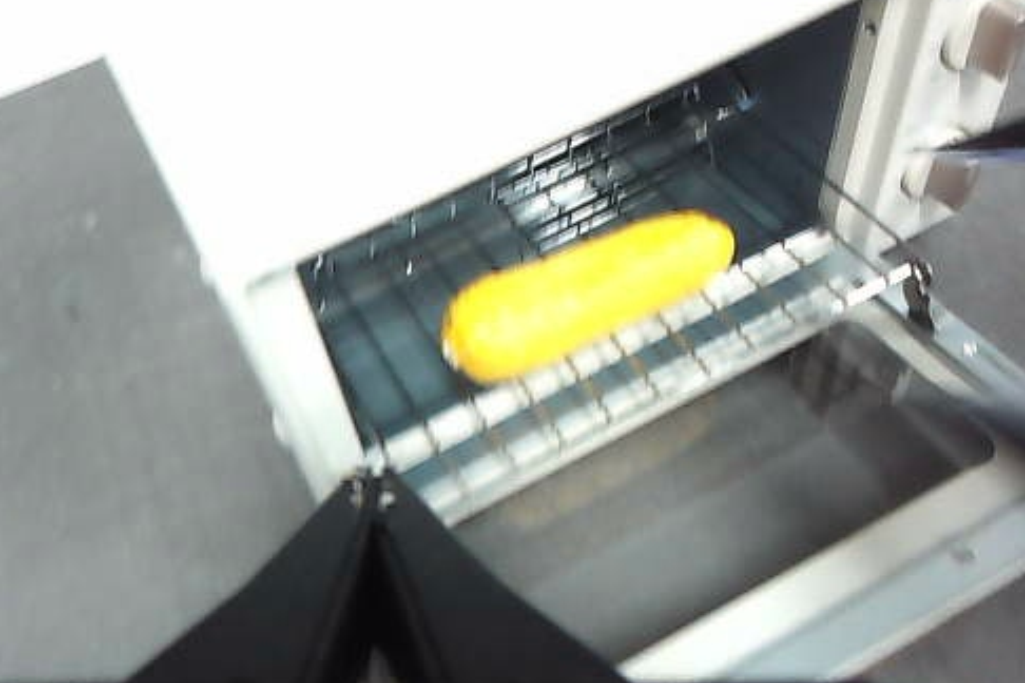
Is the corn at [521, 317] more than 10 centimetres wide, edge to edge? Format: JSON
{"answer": false}
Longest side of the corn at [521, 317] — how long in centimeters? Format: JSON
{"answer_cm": 13.6}
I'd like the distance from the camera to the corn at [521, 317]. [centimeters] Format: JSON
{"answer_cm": 39.9}
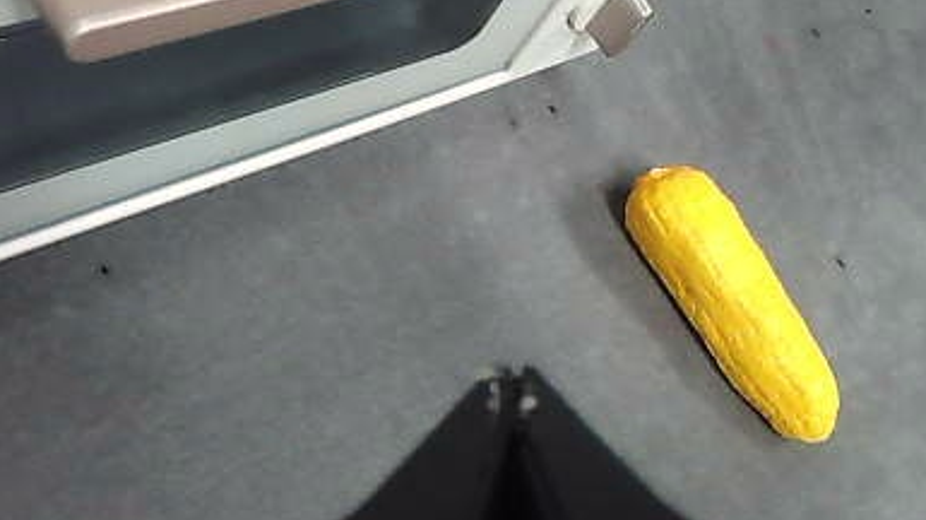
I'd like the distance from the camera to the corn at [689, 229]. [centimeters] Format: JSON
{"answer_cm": 47.1}
